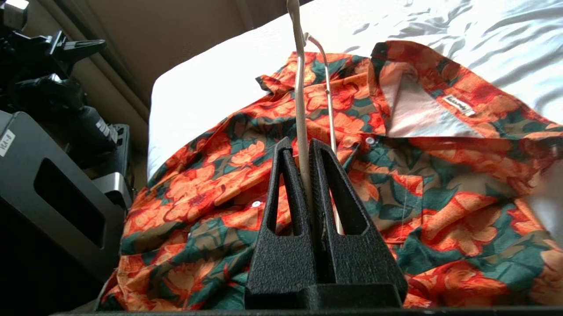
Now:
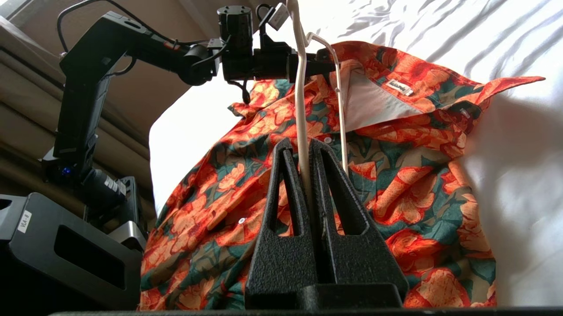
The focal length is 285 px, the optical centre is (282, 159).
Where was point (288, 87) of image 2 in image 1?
[326, 74]
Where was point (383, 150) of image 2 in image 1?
[434, 167]
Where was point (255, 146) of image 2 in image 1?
[282, 127]
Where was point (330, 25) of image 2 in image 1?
[381, 23]
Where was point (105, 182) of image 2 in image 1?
[97, 124]
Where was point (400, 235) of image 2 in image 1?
[455, 266]
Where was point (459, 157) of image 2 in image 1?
[525, 195]
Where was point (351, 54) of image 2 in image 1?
[408, 56]
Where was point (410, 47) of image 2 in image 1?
[473, 66]
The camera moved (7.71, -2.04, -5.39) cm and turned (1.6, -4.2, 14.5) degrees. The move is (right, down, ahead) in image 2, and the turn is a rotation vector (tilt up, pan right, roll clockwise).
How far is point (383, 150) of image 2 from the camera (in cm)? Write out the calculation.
Match in image 1: (434, 167)
Lens distortion: small
Corrected for the turn = (434, 167) rotated by (-1.6, 4.2, -14.5) degrees = (460, 133)
Parallax in x = 460 − 383 = 77 px
Pixels from centre = 460 − 282 = 178 px
Depth = (focal length × move right − pixels from centre × move ahead) ÷ parallax = (285 × 7.71 − 178 × (-5.39)) ÷ 77 = (2197.35 − (-959.42)) ÷ 77 = 3156.77 ÷ 77 = 41.0 cm
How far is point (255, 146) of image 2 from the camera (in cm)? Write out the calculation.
Match in image 1: (282, 127)
Lens distortion: small
Corrected for the turn = (282, 127) rotated by (-1.6, 4.2, -14.5) degrees = (296, 133)
Parallax in x = 296 − 255 = 41 px
Pixels from centre = 296 − 282 = 14 px
Depth = (focal length × move right − pixels from centre × move ahead) ÷ parallax = (285 × 7.71 − 14 × (-5.39)) ÷ 41 = (2197.35 − (-75.46)) ÷ 41 = 2272.81 ÷ 41 = 55.4 cm
